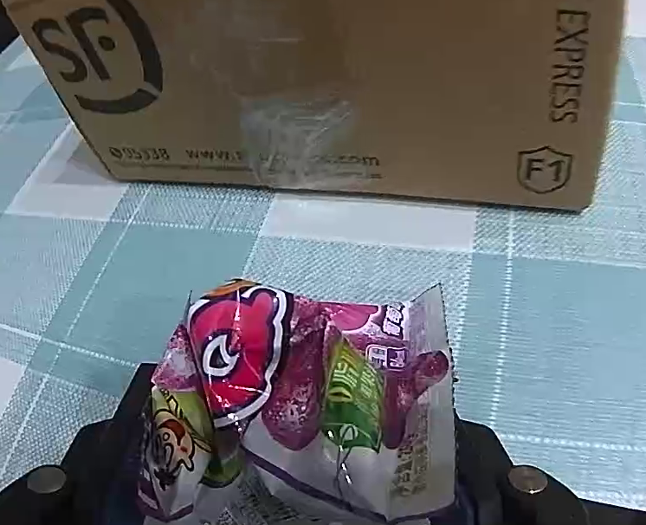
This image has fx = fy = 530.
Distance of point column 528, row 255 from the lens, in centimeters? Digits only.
15.8

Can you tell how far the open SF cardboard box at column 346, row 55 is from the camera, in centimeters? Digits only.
14.3

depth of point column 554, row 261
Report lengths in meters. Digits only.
0.154

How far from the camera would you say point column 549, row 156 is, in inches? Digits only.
5.9

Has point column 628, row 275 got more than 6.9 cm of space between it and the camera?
yes

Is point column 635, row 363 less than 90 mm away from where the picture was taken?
no

